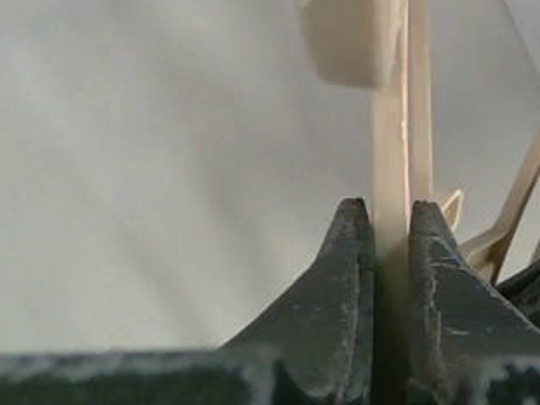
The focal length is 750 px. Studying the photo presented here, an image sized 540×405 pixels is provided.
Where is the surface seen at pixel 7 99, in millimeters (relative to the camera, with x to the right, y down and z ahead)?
(-178, -73, 552)

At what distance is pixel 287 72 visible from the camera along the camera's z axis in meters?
0.567

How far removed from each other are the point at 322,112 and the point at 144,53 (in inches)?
5.45

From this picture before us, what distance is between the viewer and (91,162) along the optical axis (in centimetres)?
53.5

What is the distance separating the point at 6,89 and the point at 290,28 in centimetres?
20.7

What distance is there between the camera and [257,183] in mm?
533

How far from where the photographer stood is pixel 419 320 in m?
0.088

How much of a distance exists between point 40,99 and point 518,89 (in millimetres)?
356

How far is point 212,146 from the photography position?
0.542 m

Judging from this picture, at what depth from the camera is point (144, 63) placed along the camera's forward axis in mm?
567

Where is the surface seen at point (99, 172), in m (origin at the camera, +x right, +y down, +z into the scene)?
(-0.112, -0.021, 0.533)

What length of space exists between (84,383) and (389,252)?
8.0cm

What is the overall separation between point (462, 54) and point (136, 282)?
0.985 ft

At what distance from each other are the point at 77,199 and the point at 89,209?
0.011m

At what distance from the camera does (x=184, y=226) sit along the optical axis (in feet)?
1.704

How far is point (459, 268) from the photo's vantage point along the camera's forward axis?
0.103m

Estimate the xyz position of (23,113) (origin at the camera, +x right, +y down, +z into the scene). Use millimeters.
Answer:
(-166, -63, 549)

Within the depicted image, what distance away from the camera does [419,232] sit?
11.9 centimetres

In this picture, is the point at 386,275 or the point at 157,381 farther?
the point at 386,275

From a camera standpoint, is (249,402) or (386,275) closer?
(249,402)
